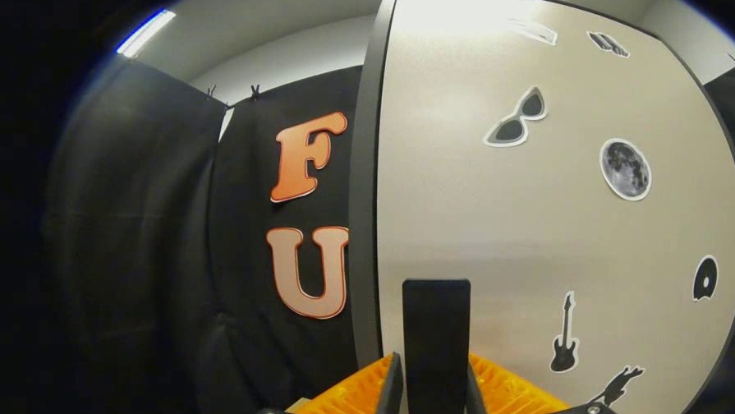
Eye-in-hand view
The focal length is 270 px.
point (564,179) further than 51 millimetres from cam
Yes
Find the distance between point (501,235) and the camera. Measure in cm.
~13.4 centimetres
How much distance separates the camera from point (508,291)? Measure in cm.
~12.7 centimetres
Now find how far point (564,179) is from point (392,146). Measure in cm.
~10.7 centimetres
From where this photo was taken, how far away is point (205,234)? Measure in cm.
~89.0 centimetres
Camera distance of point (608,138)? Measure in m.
~0.119 metres
